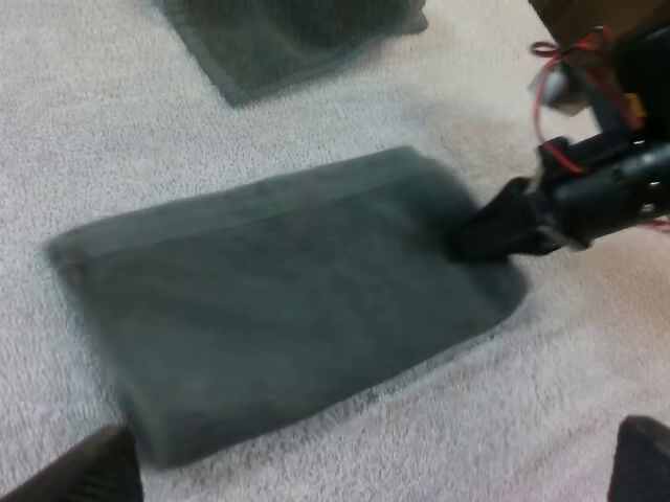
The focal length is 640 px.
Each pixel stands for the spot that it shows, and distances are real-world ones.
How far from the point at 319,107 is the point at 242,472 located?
259 mm

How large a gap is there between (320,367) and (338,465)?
0.06 m

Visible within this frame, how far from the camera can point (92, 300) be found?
1.076 ft

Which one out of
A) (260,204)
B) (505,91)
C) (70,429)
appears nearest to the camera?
(70,429)

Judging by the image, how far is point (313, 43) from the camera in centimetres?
47.3

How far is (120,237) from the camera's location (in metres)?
0.35

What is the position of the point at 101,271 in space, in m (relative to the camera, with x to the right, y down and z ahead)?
(-0.130, 0.005, 0.336)

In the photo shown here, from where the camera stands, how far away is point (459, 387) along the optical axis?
41.9 centimetres

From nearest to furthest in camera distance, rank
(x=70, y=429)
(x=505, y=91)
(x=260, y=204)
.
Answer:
(x=70, y=429), (x=260, y=204), (x=505, y=91)

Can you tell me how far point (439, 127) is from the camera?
515 millimetres

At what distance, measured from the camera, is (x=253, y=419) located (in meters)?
0.34

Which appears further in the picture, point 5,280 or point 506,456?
point 506,456

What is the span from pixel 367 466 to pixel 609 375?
0.748 ft

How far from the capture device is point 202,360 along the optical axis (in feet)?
1.11

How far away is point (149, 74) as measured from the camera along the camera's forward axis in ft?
1.33

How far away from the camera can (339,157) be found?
1.483ft

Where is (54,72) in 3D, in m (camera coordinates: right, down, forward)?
(-0.170, -0.110, 0.373)

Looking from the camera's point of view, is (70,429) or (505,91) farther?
(505,91)

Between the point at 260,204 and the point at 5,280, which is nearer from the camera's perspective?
the point at 5,280

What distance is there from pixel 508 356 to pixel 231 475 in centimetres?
21.6

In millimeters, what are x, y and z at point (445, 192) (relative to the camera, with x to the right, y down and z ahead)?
(73, -52, 479)

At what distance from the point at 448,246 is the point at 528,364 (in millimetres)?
102

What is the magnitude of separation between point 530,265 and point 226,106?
0.844ft
